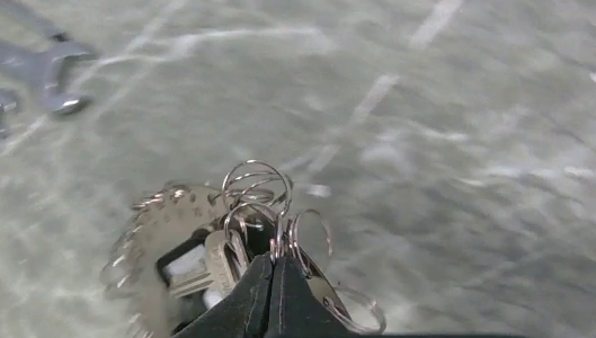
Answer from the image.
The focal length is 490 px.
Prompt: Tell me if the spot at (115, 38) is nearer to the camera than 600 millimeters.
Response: yes

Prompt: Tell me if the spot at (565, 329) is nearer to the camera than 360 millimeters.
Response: yes

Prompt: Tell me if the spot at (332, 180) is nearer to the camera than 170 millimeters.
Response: no

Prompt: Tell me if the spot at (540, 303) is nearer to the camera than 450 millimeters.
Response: yes

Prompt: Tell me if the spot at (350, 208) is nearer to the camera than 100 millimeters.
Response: no

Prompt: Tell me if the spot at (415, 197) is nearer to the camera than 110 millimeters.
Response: no

